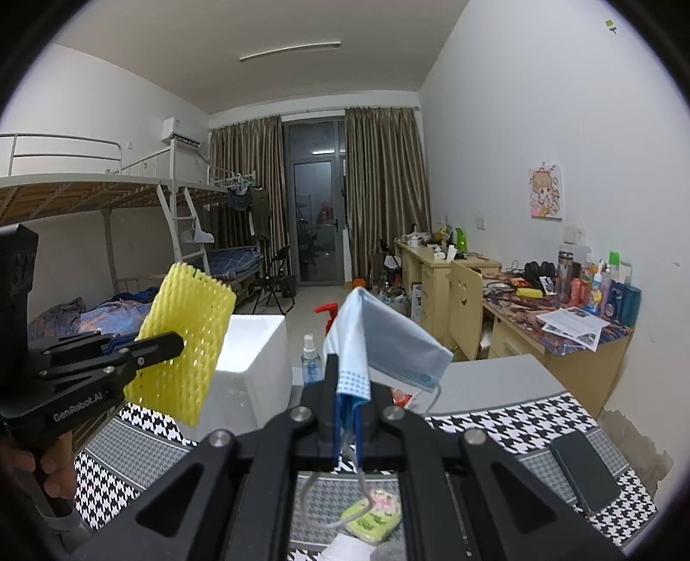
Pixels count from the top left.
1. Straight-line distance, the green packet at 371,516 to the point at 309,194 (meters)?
It comes to 4.084 m.
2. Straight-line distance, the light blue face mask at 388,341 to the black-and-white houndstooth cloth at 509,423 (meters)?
It comes to 0.364 m.
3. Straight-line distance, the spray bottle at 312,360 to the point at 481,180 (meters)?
It comes to 2.203 m.
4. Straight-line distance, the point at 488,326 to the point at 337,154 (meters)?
It comes to 3.538 m.
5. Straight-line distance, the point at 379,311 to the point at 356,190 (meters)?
It comes to 3.769 m.
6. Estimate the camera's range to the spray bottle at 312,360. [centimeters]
Depth: 45.0 cm.
